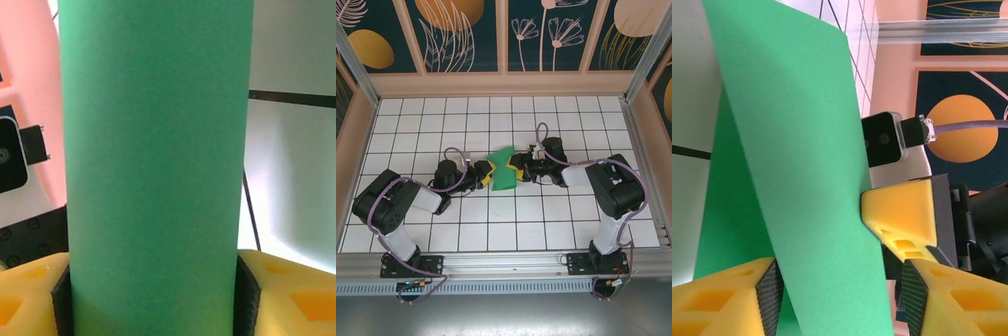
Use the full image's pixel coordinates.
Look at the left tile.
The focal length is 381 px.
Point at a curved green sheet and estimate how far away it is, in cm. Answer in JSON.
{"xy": [156, 87], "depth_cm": 6.1}
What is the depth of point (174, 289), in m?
0.068
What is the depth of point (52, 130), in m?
0.686
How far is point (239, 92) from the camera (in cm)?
6.8
